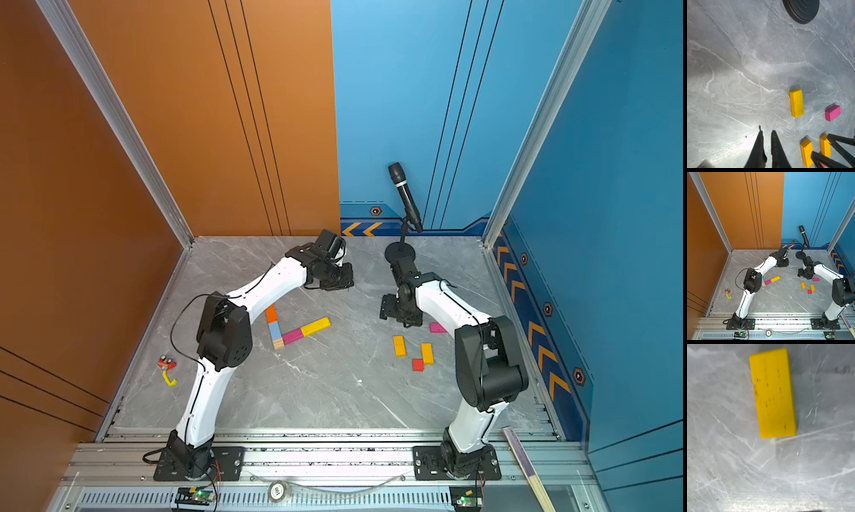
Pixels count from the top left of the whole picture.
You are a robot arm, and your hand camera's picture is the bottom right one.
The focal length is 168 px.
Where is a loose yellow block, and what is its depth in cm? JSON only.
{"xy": [774, 394], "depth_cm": 12.7}
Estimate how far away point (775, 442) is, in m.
0.148
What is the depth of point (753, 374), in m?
0.126
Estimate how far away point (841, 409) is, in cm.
13.3
